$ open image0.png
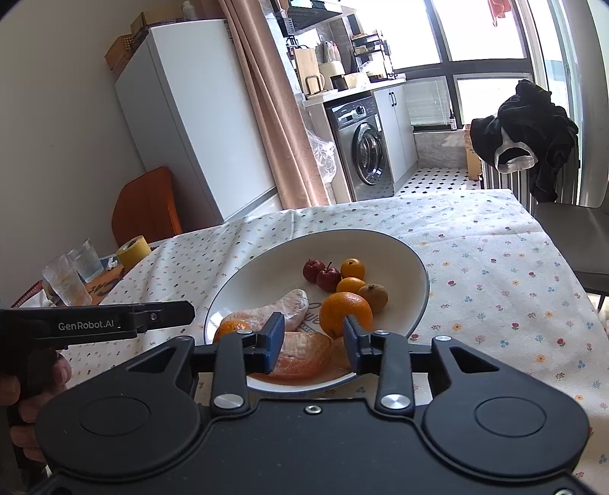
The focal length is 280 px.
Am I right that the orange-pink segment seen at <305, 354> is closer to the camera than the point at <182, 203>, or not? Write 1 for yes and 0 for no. 1
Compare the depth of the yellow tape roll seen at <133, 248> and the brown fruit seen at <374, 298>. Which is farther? the yellow tape roll
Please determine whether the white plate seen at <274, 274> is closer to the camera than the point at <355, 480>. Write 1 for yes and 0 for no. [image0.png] 0
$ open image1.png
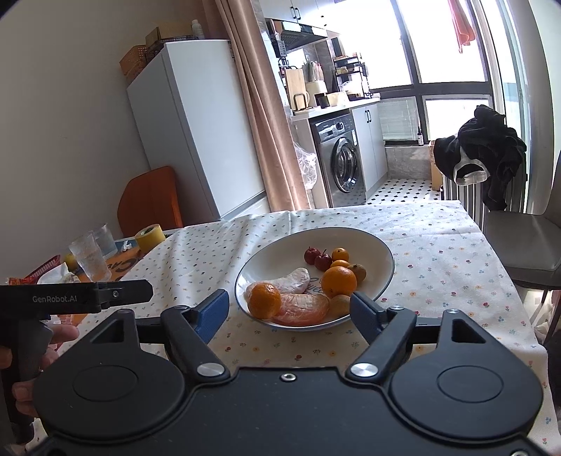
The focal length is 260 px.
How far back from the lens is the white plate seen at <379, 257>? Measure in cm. roughly 32.4 cm
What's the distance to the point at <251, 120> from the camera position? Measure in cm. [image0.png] roughly 111.0 cm
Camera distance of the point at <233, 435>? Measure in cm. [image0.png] roughly 4.6 cm
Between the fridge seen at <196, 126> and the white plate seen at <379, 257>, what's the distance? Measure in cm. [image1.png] roughly 98.3 cm
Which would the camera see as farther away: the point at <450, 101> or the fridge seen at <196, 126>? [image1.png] the point at <450, 101>
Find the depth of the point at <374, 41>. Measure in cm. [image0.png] roughly 207.4 cm
